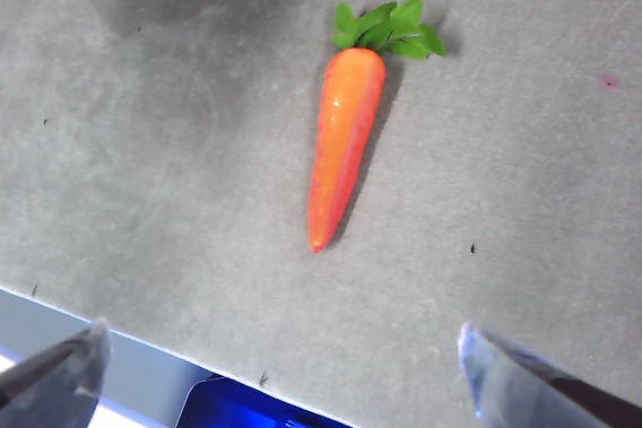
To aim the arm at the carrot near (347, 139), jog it 39 mm to the right and 12 mm up.
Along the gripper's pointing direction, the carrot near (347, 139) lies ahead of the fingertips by 223 mm.
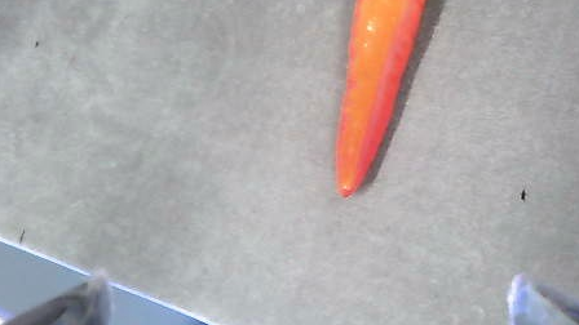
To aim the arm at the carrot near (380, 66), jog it 39 mm to the right and 12 mm up.
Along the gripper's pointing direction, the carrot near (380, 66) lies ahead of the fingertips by 225 mm.
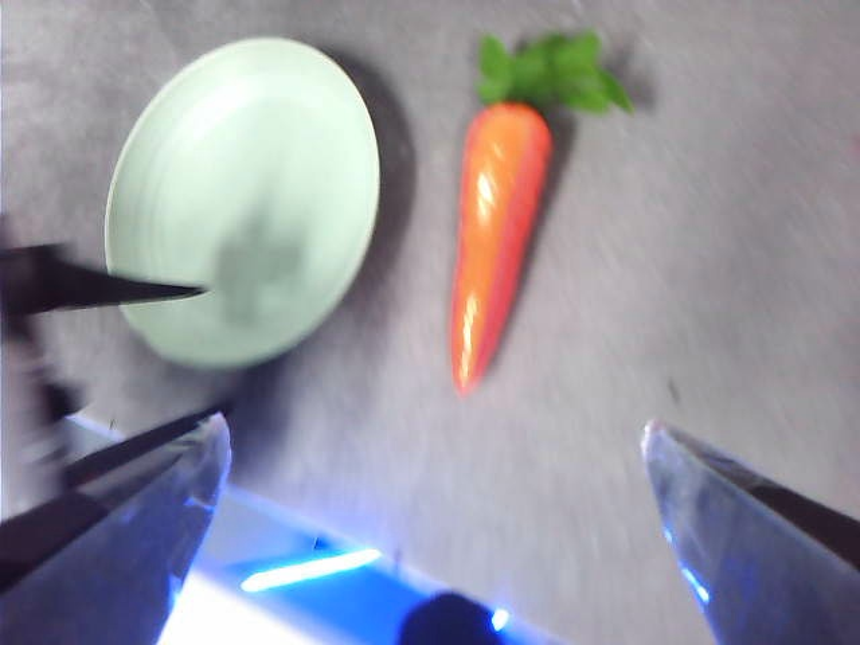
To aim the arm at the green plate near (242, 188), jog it 127 mm to the left and 10 mm up.
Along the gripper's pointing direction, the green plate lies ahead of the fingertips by 282 mm.
